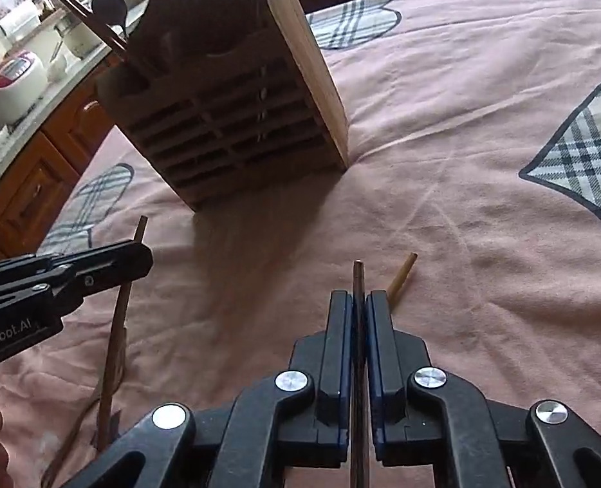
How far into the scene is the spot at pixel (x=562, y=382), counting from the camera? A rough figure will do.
about 13 centimeters
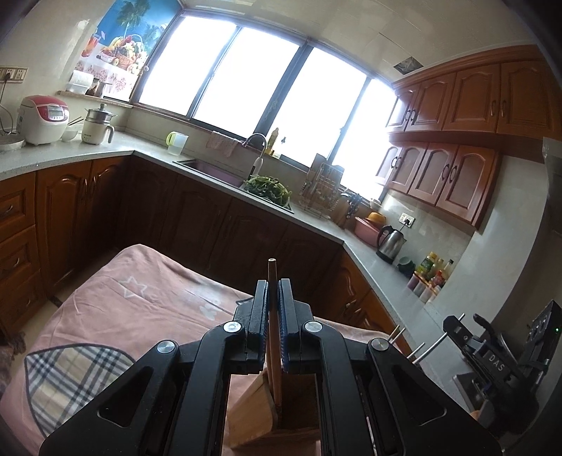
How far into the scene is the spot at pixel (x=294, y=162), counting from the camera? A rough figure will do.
about 177 centimeters
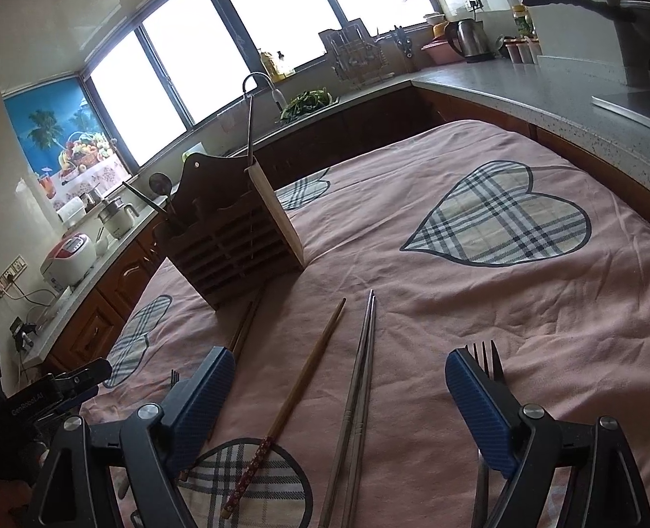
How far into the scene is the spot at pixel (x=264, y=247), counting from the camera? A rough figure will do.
about 34 centimeters
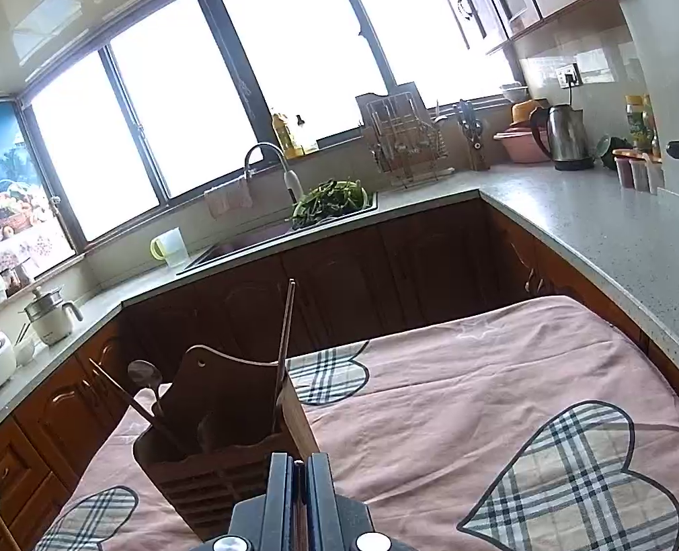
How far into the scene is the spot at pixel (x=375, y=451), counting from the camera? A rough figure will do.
about 41 centimeters
